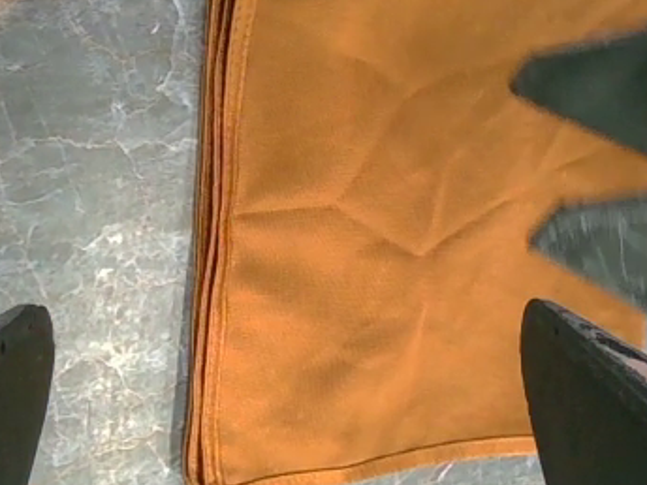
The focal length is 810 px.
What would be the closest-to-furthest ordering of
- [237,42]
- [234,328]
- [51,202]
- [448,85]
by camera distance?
1. [51,202]
2. [237,42]
3. [234,328]
4. [448,85]

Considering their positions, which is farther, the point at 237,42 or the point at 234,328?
the point at 234,328

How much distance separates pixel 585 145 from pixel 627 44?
154mm

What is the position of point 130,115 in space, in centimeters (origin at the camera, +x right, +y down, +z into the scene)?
(-6.7, -4.4, 27.7)

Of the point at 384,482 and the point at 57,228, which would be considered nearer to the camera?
the point at 57,228

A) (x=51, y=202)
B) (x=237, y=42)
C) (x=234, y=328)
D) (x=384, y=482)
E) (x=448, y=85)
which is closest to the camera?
(x=51, y=202)

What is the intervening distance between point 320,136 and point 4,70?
11.9cm

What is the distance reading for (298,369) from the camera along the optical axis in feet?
1.09

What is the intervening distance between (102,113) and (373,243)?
12.4 cm

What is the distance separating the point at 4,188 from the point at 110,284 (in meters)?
0.05

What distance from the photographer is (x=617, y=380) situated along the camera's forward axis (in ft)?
0.35

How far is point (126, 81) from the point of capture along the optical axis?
0.27 metres

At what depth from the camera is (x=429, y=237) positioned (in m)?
0.35

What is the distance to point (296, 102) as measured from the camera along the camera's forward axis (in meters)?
0.31

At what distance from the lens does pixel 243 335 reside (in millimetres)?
315

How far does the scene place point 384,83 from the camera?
326 mm

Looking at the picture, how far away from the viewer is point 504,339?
0.39 metres

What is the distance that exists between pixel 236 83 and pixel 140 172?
1.87 inches

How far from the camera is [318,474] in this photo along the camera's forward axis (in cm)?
34.6

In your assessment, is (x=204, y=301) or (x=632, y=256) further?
(x=204, y=301)

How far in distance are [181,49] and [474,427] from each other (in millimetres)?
225

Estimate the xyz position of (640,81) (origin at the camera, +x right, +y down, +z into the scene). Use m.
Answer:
(0.095, -0.048, 0.246)

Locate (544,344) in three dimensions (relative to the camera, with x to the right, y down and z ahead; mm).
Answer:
(36, 17, 136)
